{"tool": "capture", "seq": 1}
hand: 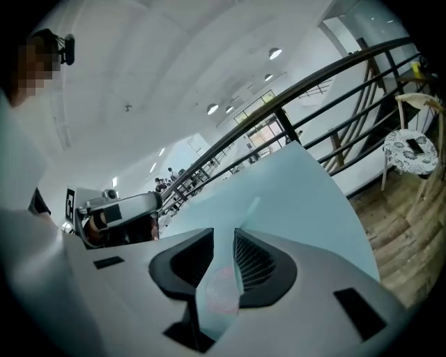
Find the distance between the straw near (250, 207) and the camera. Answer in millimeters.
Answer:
419
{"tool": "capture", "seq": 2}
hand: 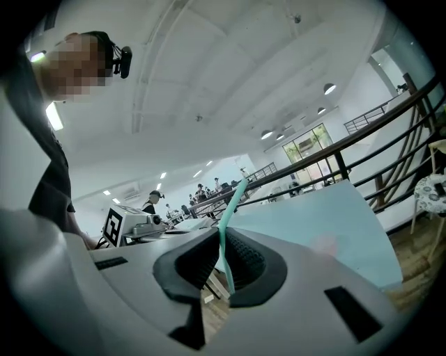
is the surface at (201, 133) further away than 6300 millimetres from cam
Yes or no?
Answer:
no
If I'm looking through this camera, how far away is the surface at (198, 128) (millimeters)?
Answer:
3716
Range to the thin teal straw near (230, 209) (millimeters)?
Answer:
107
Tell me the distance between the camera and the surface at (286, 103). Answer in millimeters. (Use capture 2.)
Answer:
4141
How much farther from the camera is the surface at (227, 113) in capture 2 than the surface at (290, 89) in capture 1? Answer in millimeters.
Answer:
3334
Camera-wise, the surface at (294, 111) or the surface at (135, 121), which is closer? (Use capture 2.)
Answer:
surface at (135, 121)
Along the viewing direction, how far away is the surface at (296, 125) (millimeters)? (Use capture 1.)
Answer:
600
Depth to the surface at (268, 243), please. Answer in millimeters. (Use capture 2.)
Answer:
70
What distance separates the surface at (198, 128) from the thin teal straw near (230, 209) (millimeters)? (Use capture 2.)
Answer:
4154
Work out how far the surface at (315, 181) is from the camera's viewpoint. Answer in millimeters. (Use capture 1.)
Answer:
270
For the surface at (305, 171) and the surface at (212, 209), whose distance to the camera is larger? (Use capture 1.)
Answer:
surface at (212, 209)
